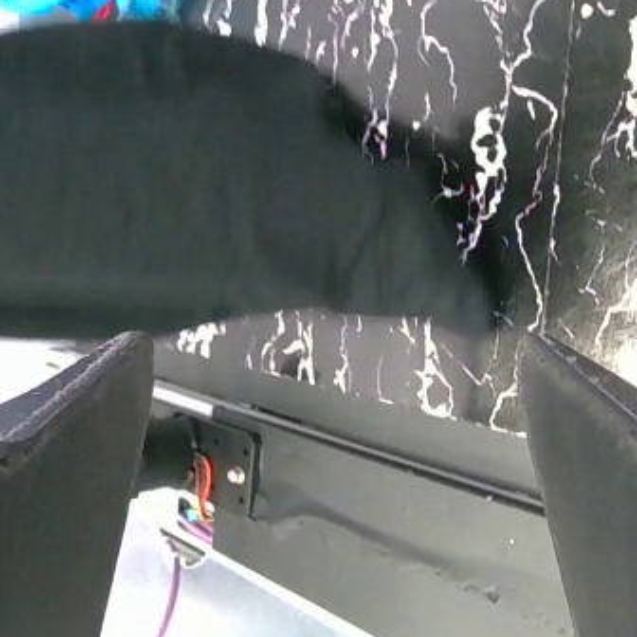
[request] How far does the camera sit from the shirt at 107,201 (m)? No need to be exact.
[reply] Looks like 0.37 meters.
[request] The shirt at 107,201 sideways from the fingers: how far (m)? No need to be exact.
[reply] 0.12 meters left to line up with the shirt at 107,201.
